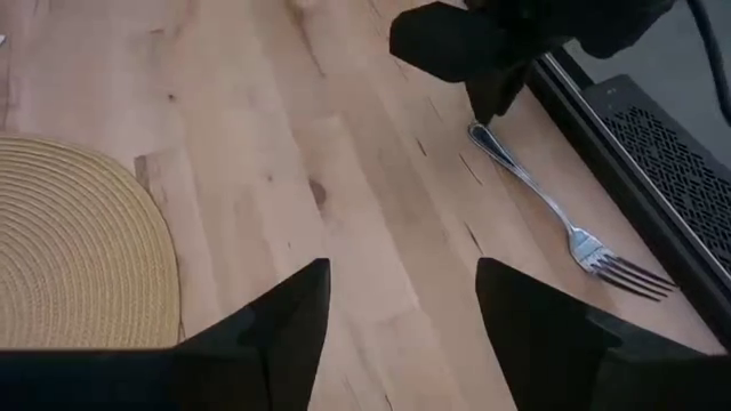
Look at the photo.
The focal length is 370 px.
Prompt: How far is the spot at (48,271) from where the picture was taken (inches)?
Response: Close to 10.4 in.

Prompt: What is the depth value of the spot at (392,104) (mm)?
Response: Roughly 340 mm from the viewpoint.

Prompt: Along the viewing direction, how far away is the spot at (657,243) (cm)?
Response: 27.9 cm from the camera.

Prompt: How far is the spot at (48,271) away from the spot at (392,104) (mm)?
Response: The distance is about 299 mm.

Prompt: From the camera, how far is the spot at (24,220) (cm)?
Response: Around 28.0 cm.

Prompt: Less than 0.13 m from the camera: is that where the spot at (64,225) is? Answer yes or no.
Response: No

